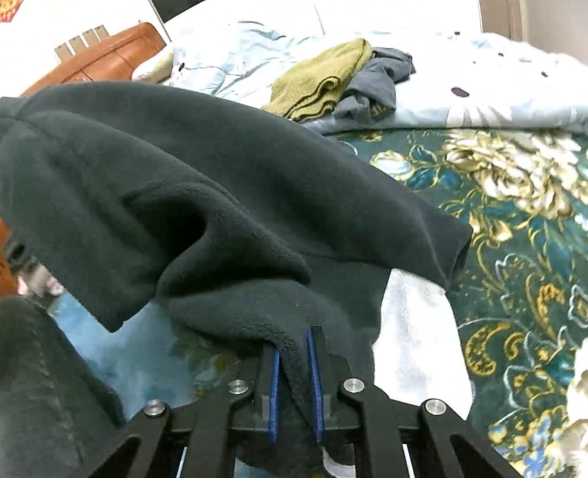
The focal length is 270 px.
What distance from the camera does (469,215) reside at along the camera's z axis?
25.7 cm

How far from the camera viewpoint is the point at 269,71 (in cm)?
84.4

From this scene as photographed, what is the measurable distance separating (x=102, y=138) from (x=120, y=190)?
0.032m

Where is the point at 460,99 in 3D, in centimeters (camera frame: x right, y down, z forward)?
(30.0, -26.1, 37.0)

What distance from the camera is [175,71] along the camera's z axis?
90.3 cm

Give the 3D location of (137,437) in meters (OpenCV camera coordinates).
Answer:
(-0.040, 0.049, 0.045)

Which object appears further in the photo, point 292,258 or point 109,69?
point 109,69

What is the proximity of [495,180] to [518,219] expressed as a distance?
7.5 centimetres

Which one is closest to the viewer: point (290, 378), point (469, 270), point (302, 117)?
point (290, 378)

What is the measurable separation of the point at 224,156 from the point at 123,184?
58 millimetres

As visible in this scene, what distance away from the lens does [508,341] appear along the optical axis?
0.521 ft

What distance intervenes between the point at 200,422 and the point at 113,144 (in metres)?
0.125

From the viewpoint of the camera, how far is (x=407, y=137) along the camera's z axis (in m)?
0.397

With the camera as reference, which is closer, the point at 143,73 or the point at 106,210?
the point at 106,210

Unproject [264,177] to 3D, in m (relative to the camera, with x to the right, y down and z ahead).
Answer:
(-0.016, -0.035, 0.147)

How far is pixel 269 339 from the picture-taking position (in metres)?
0.097

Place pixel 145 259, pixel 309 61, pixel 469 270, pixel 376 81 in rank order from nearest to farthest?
pixel 145 259 < pixel 469 270 < pixel 376 81 < pixel 309 61

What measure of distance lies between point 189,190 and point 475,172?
36.1 cm

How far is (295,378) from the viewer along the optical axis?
0.303 ft

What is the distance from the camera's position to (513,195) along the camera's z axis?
256 mm

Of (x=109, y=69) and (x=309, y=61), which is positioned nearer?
(x=309, y=61)

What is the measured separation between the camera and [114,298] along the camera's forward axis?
0.103m

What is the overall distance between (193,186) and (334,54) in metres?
0.563
